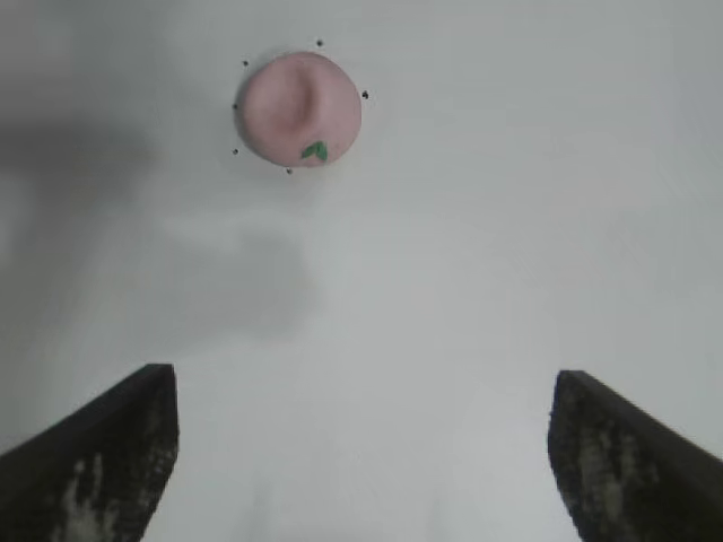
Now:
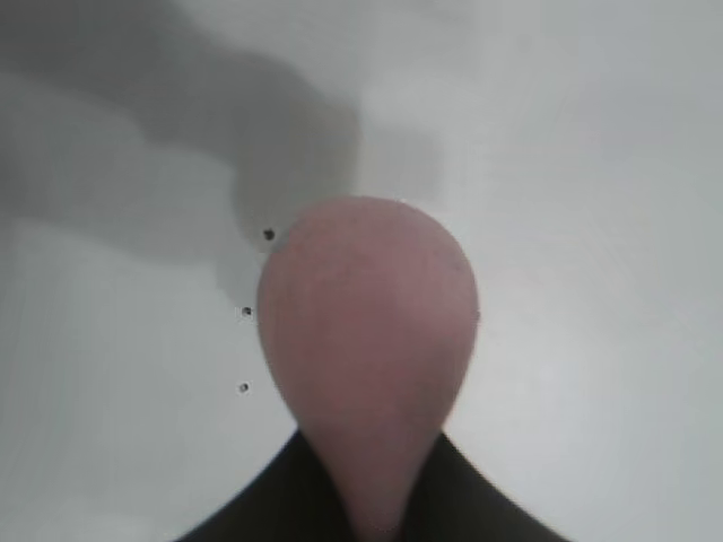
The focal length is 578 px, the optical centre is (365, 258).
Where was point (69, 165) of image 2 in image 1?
[112, 19]
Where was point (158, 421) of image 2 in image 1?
[171, 175]
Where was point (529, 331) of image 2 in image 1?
[409, 97]
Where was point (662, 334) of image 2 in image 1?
[495, 92]
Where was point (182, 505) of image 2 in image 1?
[189, 232]
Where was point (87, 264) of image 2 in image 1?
[123, 77]
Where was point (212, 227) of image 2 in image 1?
[200, 48]
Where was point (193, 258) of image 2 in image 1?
[189, 68]
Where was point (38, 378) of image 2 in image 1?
[92, 152]
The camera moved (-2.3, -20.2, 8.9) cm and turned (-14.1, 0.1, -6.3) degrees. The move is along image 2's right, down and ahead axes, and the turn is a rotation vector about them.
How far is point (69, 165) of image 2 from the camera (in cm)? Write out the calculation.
Match in image 1: (112, 19)
Lens distortion: small
With the camera's turn undone = (112, 19) rotated by (14.1, -0.1, 6.3) degrees = (112, -204)
Parallax in y = -204 - 165 = -369 px
Pixels from centre = -204 - 258 = -462 px
Depth = (focal length * move down - pixels from centre * move ahead) / parallax = (578 * (-20.2) - (-462) * 8.9) / (-369) = (-11675.6 - (-4111.8)) / (-369) = -7563.8 / (-369) = 20.5 cm
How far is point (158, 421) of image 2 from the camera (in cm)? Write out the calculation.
Match in image 1: (171, 175)
Lens distortion: small
With the camera's turn undone = (171, 175) rotated by (14.1, -0.1, 6.3) degrees = (175, -2)
Parallax in y = -2 - 421 = -423 px
Pixels from centre = -2 - 258 = -260 px
Depth = (focal length * move down - pixels from centre * move ahead) / parallax = (578 * (-20.2) - (-260) * 8.9) / (-423) = (-11675.6 - (-2314)) / (-423) = -9361.6 / (-423) = 22.1 cm
